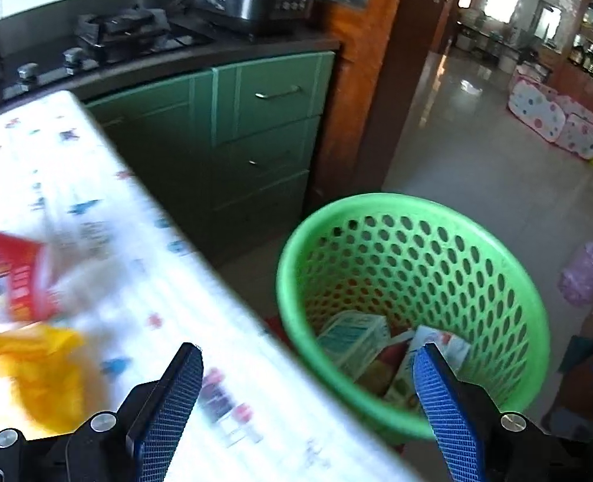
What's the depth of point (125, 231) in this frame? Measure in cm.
28.4 cm

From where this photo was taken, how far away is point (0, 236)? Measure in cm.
18.3 cm

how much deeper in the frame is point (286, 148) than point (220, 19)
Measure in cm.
25.9 cm

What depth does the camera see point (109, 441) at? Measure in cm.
6.2 cm

